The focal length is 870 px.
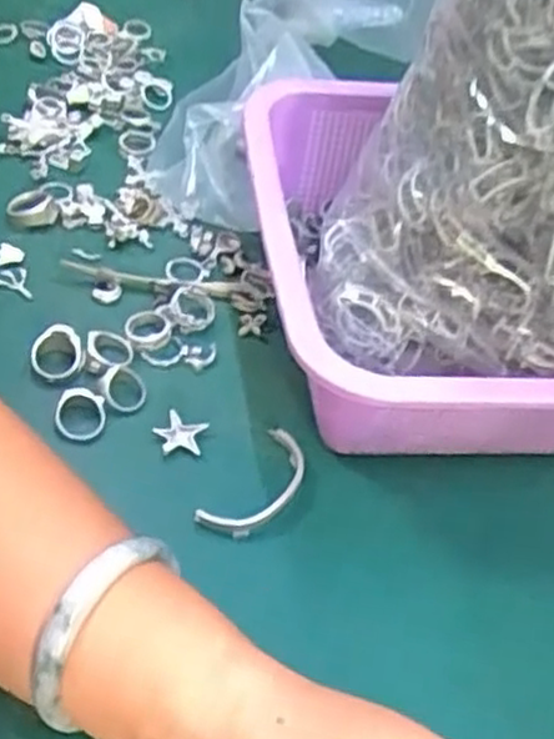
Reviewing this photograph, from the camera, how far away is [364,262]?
1.305ft

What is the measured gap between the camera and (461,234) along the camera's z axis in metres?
0.347

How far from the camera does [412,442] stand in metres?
0.404

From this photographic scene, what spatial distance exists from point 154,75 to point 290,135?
0.169 metres

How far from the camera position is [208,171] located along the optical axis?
20.17 inches

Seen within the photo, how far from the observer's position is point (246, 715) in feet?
0.764

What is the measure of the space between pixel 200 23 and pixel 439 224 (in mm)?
370

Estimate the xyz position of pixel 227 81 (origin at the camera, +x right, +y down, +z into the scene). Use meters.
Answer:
(-0.031, -0.165, 0.524)

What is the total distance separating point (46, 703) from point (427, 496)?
0.205 m

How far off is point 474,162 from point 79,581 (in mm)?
201

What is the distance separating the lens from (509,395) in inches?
13.72

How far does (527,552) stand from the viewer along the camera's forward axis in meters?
0.391

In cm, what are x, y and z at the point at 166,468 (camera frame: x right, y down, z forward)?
(-5.2, 4.6, 39.4)

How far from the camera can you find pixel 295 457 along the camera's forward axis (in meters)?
0.405

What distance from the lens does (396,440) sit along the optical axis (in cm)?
39.8

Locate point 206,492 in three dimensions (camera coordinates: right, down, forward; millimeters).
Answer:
(-33, 57, 391)
